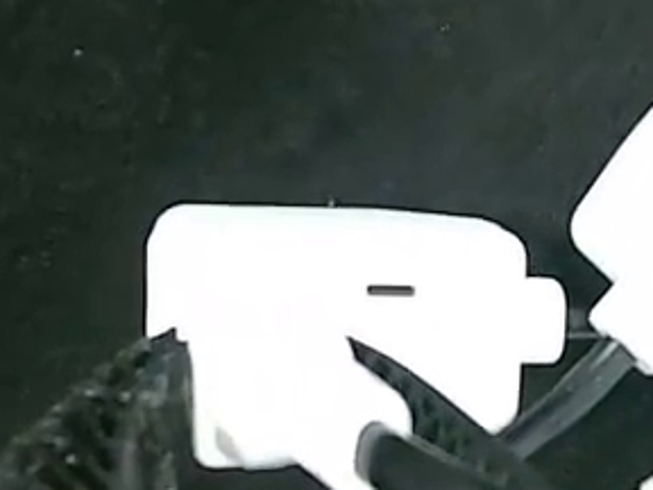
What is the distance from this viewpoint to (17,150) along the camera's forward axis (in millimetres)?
132

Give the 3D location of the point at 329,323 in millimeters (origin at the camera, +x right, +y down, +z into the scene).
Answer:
(0, 9, 124)

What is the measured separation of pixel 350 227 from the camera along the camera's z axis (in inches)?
4.85

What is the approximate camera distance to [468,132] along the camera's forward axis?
0.134 m

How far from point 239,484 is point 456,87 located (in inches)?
2.47

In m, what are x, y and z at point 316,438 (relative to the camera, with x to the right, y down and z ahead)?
(-0.001, 0.022, 0.116)

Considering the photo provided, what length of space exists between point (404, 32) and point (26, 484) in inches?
2.78

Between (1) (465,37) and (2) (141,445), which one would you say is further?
(1) (465,37)

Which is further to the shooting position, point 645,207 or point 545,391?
point 545,391

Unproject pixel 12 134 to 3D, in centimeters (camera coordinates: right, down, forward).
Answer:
(-4.0, -1.4, 13.1)

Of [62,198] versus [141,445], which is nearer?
[141,445]

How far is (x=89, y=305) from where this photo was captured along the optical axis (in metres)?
0.137

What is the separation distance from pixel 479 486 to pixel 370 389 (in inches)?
0.85

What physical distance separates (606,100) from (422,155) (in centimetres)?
2.5

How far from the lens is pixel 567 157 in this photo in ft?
0.446

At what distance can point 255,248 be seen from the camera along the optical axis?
12.4cm

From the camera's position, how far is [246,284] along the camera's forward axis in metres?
0.125

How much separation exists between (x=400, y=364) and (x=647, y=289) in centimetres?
3.0

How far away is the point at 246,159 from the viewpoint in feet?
0.439

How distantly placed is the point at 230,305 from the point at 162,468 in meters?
0.024

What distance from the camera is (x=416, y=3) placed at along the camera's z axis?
0.427 ft
